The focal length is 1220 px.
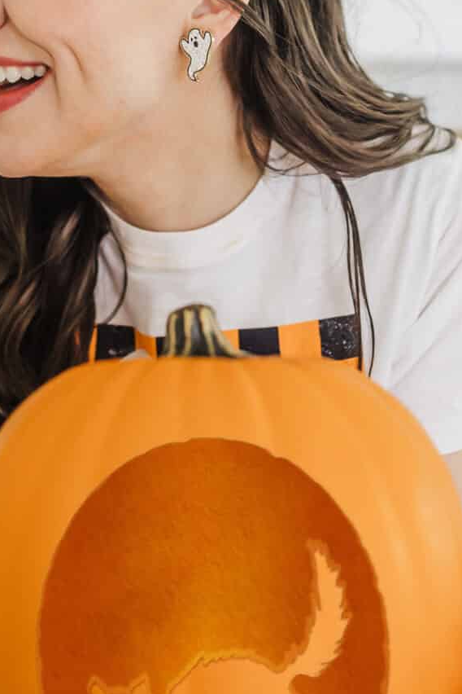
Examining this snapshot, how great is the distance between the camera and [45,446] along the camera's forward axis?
1.55 ft

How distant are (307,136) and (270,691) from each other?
17.1 inches

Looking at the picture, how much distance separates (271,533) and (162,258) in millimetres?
392

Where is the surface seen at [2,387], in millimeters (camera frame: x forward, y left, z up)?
(790, 147, -25)

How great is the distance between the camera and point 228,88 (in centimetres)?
78

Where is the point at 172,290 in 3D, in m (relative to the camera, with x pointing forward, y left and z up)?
(0.82, 0.04, 0.04)

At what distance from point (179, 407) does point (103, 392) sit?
37 millimetres

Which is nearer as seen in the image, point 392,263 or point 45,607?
point 45,607

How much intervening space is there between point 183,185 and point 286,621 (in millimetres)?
405

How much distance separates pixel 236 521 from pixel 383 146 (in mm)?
437

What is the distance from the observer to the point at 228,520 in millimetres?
439

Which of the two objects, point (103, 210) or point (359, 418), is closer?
point (359, 418)

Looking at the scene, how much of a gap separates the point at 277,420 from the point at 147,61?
0.82ft

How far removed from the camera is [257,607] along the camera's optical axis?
433 millimetres

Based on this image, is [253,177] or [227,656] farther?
[253,177]

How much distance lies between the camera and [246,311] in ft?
2.69

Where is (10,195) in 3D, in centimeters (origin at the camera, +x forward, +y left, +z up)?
(82, 15, 10)

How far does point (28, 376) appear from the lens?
0.80m

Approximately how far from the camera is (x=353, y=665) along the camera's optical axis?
0.45 meters

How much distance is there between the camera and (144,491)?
1.47 ft

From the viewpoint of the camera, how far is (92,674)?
0.44 meters
